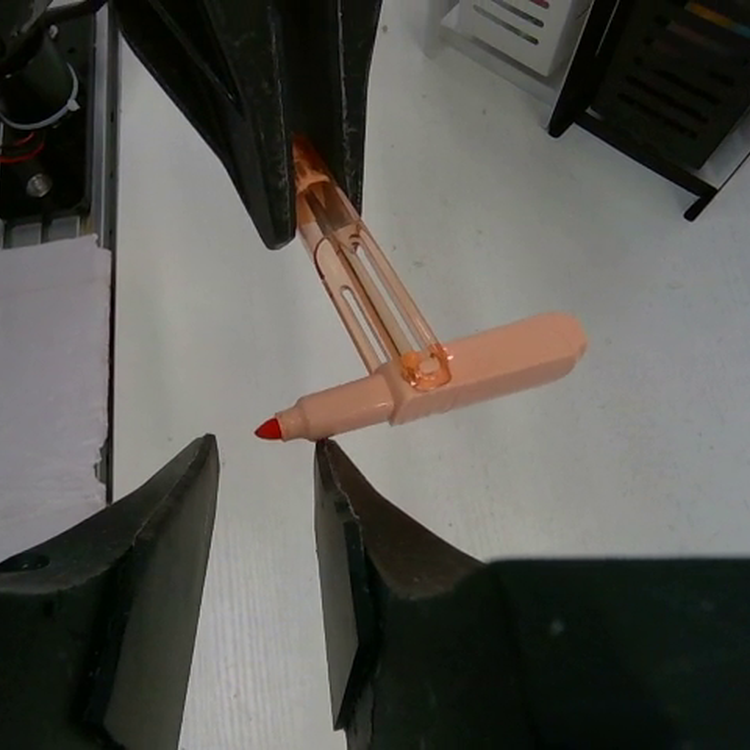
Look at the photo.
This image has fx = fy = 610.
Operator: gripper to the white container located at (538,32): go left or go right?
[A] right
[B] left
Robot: [A]
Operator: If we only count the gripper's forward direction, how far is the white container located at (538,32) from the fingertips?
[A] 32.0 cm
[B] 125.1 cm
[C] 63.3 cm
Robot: [A]
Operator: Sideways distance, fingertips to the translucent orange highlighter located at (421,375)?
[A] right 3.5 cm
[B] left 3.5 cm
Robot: [A]
